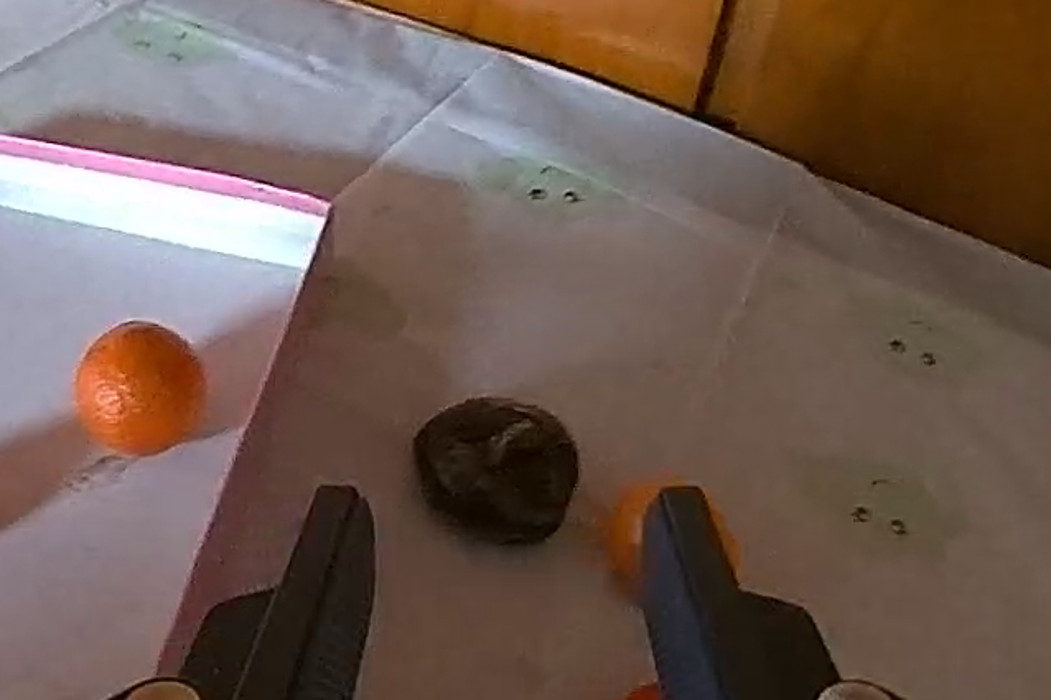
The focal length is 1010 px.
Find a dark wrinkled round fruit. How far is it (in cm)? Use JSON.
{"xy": [496, 448], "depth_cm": 28.6}
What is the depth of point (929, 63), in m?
0.45
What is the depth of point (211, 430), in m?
0.30
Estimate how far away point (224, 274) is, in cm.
35.0
